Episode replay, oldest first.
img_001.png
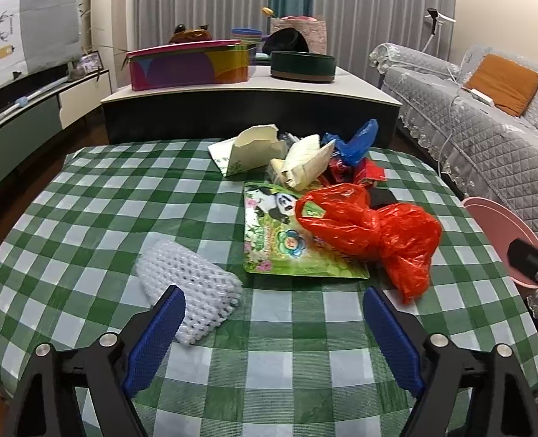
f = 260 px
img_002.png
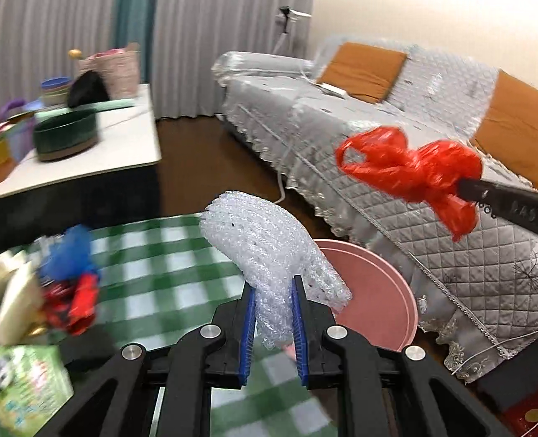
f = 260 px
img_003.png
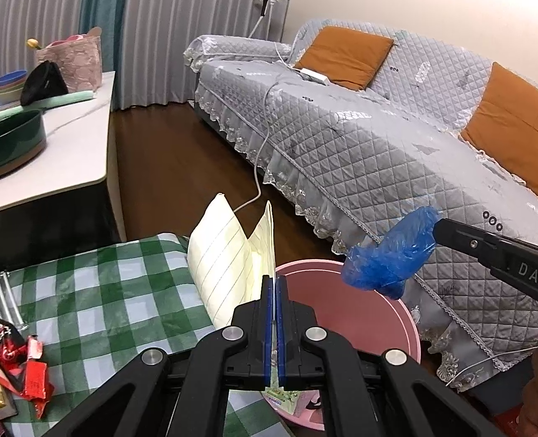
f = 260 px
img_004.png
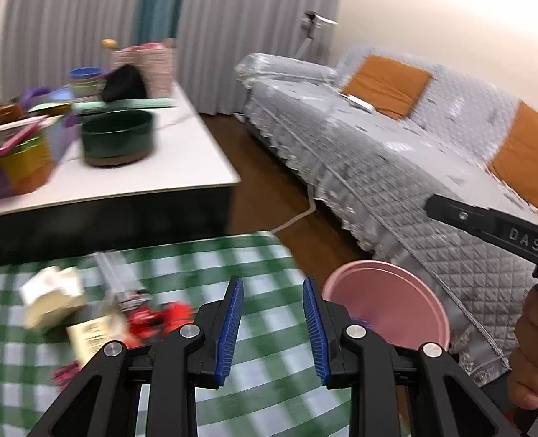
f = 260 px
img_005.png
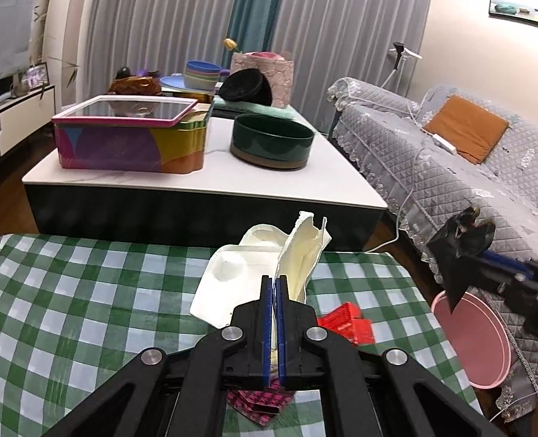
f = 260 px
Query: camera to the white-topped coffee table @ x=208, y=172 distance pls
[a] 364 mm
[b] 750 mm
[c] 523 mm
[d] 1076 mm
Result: a
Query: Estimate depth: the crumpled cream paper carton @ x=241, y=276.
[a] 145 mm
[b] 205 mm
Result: a
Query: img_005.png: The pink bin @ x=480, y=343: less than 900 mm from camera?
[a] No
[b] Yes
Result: b
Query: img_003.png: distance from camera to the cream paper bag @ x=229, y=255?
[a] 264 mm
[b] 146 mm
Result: b
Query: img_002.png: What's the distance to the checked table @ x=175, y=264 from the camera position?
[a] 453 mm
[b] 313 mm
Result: b
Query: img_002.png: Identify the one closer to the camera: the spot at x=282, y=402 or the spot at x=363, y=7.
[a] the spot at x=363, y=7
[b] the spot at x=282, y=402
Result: b
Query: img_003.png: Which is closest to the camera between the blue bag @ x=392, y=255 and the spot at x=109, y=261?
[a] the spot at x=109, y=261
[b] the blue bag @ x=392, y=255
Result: b
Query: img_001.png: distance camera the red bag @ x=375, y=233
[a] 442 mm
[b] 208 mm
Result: b
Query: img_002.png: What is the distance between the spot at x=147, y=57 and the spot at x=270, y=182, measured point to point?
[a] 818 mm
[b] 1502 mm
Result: b
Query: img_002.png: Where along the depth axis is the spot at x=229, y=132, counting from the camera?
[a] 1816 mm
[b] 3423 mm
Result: a
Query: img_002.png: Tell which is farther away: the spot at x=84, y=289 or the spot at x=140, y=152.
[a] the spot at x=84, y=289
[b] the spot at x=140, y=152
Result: b
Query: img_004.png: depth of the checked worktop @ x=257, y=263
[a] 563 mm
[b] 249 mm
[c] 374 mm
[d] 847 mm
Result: c
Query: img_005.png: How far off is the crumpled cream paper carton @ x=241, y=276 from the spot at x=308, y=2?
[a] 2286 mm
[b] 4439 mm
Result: a
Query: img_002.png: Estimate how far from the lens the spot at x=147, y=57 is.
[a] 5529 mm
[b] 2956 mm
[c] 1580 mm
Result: c
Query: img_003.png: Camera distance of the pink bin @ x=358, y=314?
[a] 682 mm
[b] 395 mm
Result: b
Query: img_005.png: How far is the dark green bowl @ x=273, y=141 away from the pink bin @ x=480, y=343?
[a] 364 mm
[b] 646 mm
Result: b
